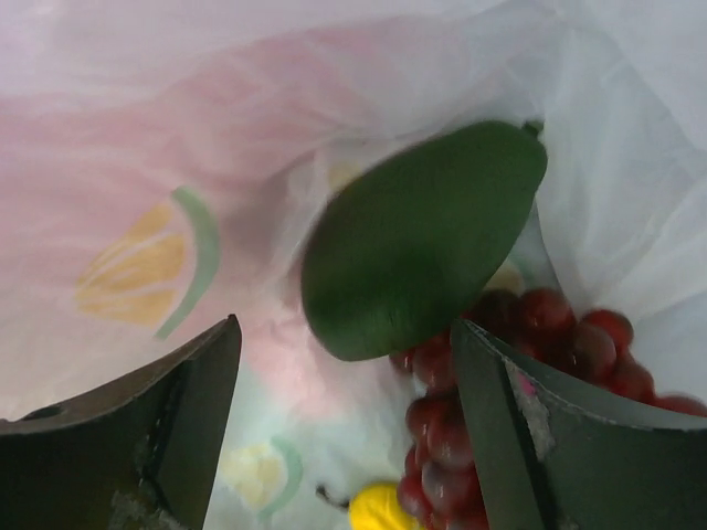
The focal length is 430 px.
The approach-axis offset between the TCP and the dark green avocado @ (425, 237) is 0.018 metres.
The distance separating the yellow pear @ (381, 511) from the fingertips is 0.134 metres.
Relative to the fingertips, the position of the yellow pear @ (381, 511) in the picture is lower.
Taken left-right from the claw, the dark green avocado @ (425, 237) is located 0.026 metres to the right.
